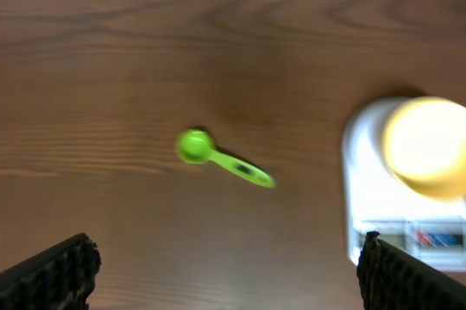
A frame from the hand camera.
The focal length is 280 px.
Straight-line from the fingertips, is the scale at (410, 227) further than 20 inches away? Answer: No.
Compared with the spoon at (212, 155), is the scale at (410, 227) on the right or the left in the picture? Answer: Right.
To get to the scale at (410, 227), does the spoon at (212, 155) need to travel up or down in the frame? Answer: Down.
